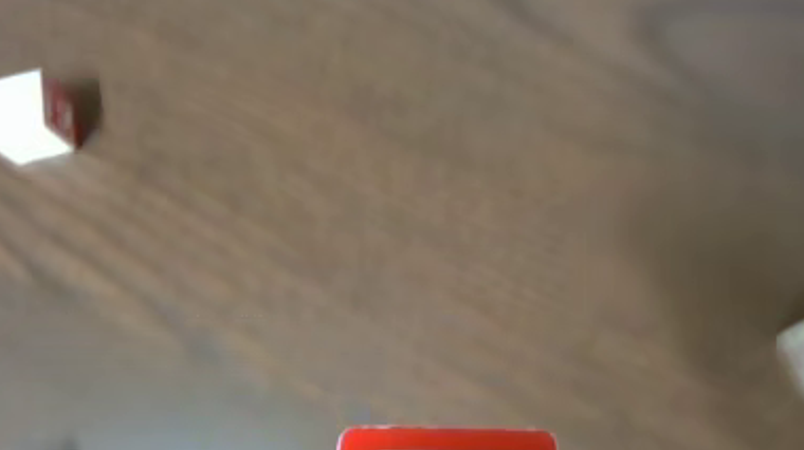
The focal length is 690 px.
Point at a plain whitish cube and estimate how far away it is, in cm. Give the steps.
Location: (26, 110)
Edge pixels: (14, 74), (36, 160)
Size in pixels = √((36 - 14)² + (160 - 74)²) = 89 px
Physical size ≈ 4.1 cm
Distance = focal length × physical size / size in pixels = 690 × 4.1 / 89 = 31.8 cm
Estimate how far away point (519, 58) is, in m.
0.341
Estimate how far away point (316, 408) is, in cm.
30.3
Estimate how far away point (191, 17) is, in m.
0.361
